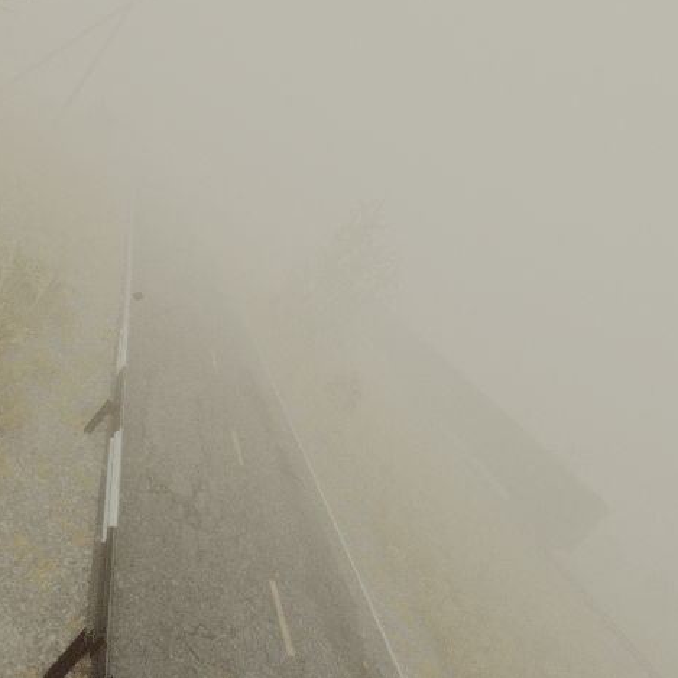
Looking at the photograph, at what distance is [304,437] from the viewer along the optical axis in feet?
63.1

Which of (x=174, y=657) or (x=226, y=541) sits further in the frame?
(x=226, y=541)

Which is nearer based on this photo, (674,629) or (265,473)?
(265,473)

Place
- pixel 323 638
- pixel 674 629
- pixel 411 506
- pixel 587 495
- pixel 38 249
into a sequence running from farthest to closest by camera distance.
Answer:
pixel 674 629, pixel 587 495, pixel 411 506, pixel 38 249, pixel 323 638

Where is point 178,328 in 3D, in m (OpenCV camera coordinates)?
(-6.25, -0.46, 18.06)

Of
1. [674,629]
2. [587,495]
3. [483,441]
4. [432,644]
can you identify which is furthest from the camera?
[674,629]

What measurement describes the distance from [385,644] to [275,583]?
350 cm

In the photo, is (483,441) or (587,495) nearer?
(587,495)

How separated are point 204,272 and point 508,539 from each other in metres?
24.4

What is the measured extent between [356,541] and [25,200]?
58.3 ft

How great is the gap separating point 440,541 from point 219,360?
37.9ft

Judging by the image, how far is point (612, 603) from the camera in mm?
34278

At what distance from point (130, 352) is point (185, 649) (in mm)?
8696

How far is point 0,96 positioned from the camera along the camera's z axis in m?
27.4

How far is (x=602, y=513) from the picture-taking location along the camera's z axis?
31.3 meters

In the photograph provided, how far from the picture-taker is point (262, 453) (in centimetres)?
1486

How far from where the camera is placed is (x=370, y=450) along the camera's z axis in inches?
914

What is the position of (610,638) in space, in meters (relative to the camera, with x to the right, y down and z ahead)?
(14.36, 15.64, 26.26)

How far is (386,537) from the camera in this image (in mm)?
16949

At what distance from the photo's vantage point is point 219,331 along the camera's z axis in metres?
21.2

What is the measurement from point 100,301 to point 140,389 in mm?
4624
